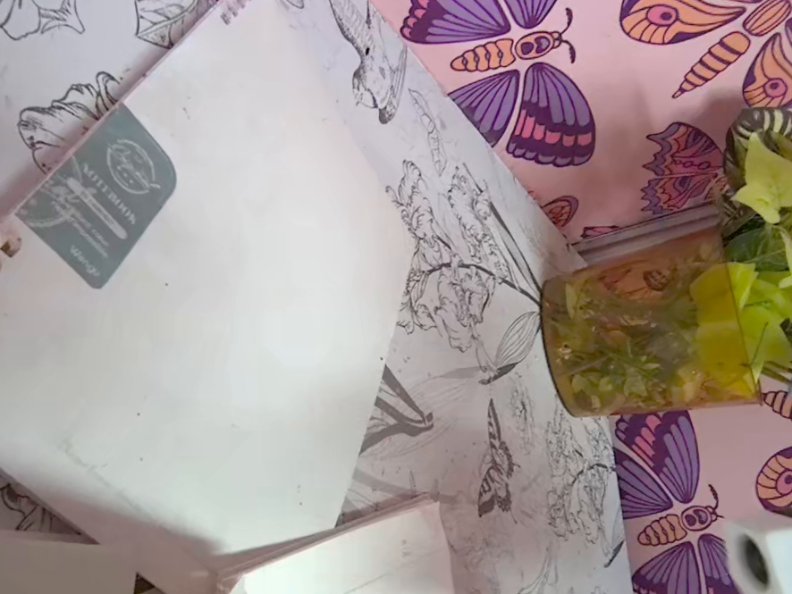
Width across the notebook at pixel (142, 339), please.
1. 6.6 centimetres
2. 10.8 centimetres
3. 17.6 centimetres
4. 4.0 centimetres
3.
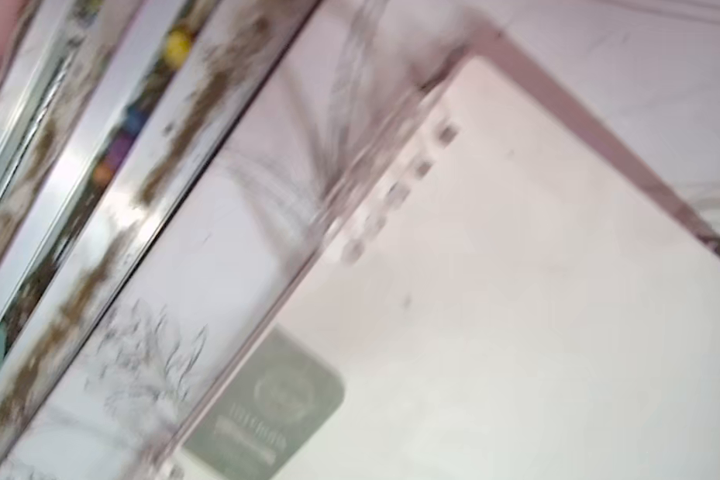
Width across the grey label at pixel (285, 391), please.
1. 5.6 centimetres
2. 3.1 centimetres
2.
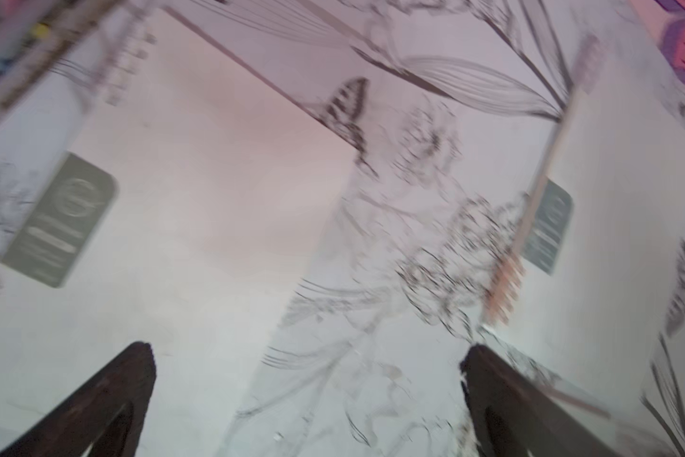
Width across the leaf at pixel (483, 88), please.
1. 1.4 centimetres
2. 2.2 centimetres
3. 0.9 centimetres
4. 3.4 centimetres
4.
